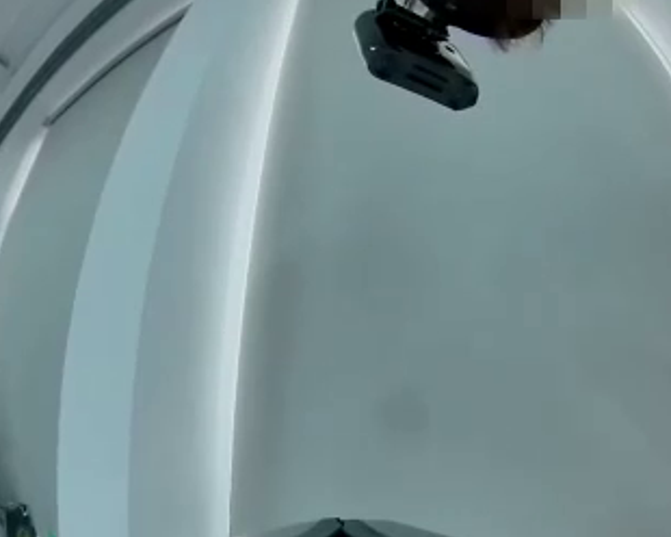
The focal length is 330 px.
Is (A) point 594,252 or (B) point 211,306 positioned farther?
(B) point 211,306

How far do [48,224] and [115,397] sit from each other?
1.155 m

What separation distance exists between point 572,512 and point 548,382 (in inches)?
6.28

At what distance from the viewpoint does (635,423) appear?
0.268 metres

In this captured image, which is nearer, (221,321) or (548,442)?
(548,442)

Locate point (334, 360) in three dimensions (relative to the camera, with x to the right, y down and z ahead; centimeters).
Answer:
(-0.1, 12.7, 44.0)

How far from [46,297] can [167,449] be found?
924mm

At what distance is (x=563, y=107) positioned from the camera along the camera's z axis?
18.14 inches

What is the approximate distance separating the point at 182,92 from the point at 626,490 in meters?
0.884

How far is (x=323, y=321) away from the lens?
0.470 metres

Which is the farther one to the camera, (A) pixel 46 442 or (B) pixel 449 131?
(A) pixel 46 442

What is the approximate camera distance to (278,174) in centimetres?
62.6

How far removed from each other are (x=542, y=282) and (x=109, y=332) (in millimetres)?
572

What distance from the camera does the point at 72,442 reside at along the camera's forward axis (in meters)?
0.350

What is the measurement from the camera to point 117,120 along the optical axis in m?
1.133

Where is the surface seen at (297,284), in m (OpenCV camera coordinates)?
(-0.059, 0.024, 0.512)

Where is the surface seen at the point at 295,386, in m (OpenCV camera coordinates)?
(-0.059, 0.168, 0.445)

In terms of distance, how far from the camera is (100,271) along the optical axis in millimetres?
448

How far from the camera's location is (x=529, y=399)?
1.084ft

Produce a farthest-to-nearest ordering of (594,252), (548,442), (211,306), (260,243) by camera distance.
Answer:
(260,243) → (211,306) → (594,252) → (548,442)

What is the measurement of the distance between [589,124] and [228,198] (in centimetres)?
58.2

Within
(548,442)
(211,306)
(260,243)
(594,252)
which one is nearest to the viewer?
(548,442)

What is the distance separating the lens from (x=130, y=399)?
33.2 cm
